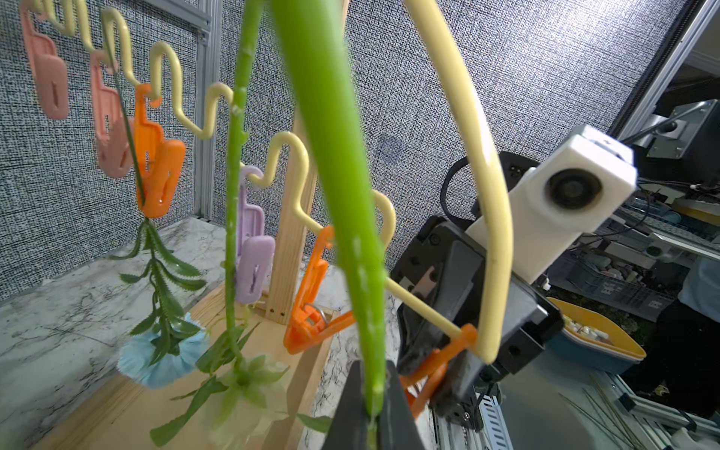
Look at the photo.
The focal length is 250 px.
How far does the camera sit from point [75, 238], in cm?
47.1 cm

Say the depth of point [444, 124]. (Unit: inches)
25.2 in

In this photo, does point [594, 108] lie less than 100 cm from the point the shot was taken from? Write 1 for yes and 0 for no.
1

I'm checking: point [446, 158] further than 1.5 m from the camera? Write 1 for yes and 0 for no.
0

